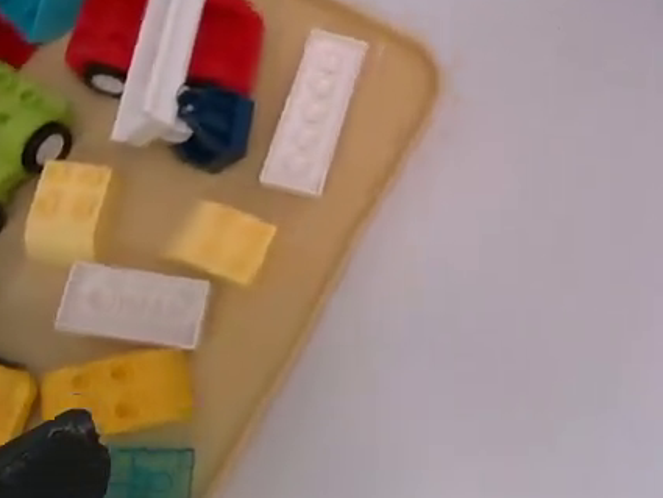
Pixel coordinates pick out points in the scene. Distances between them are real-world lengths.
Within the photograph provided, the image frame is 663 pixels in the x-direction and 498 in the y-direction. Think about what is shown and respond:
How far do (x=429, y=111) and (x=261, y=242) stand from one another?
0.120m

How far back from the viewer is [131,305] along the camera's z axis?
293 mm

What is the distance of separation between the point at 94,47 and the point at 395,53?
0.523 ft

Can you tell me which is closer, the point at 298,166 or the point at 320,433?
the point at 320,433

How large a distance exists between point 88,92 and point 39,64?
3.2 cm

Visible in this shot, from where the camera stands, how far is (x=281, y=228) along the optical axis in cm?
31.7

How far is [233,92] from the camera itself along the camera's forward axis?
0.996ft

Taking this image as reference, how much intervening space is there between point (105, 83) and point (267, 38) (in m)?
0.091

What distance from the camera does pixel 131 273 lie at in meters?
0.297

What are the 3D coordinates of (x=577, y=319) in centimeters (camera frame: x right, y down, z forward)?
(12.8, 3.7, 30.6)

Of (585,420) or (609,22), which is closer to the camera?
(585,420)

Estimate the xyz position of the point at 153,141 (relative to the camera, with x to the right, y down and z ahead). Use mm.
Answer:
(-93, -57, 331)

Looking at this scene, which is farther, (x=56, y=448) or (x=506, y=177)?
(x=506, y=177)

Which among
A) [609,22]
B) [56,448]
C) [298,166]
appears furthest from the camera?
[609,22]

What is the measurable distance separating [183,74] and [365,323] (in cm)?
14.6

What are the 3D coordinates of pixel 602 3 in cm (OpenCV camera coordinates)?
(17.2, -15.5, 36.4)

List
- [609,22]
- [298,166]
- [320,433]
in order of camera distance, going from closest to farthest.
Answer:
[320,433] → [298,166] → [609,22]

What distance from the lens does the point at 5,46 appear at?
1.092 feet

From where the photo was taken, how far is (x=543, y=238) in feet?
1.044

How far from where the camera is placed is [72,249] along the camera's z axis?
29.7 cm

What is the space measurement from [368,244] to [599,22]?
0.207 m

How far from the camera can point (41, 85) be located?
0.340 meters

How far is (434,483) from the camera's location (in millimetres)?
283
